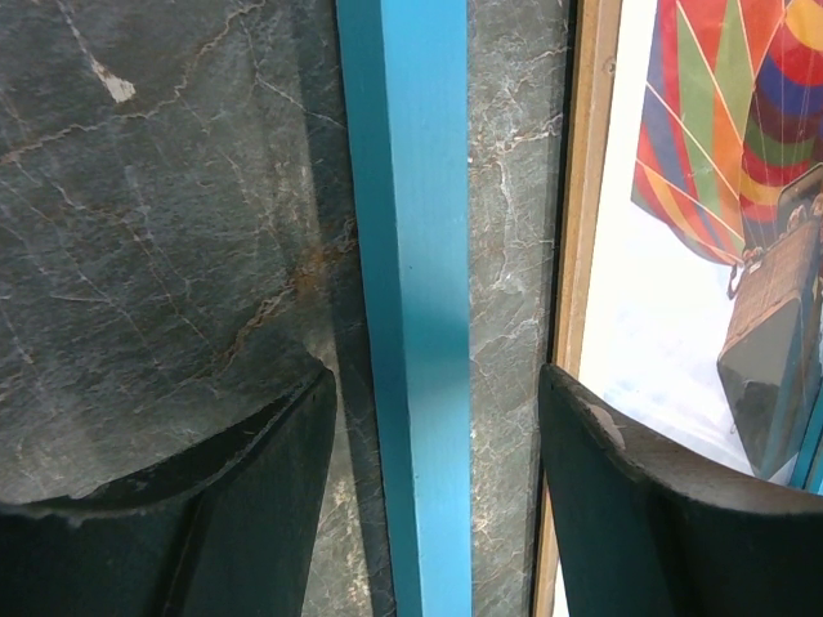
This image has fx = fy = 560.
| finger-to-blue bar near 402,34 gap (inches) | 3 |
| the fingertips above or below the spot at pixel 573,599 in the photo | above |
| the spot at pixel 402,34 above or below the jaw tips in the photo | above |
